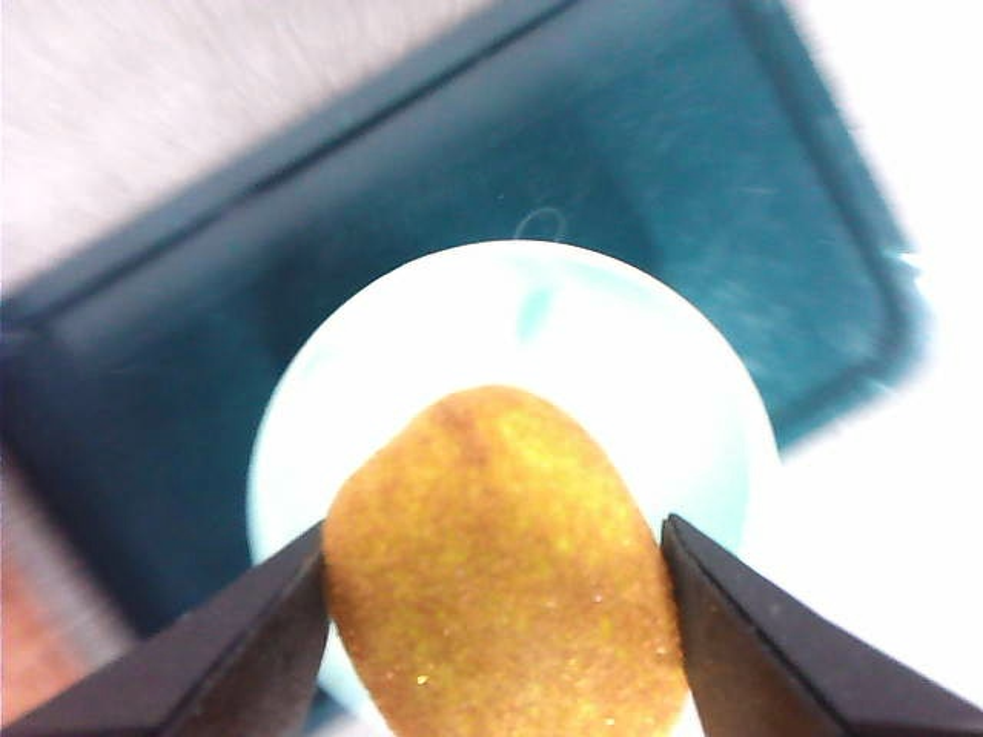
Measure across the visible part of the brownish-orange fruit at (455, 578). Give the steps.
Real size ≈ 5.0 cm
Edge pixels: (329, 597), (657, 548)
Size in the image = √((657 − 329)² + (597 − 548)²) = 332 px
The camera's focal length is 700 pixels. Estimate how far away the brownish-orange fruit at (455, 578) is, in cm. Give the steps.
Distance = focal length × real size / size in the image = 700 × 5.0 / 332 = 10.5 cm
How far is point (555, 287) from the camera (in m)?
0.19
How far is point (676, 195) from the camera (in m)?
0.22
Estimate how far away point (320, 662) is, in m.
0.11
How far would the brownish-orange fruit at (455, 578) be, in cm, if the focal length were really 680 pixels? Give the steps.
Distance = focal length × real size / size in the image = 680 × 5.0 / 332 = 10.2 cm
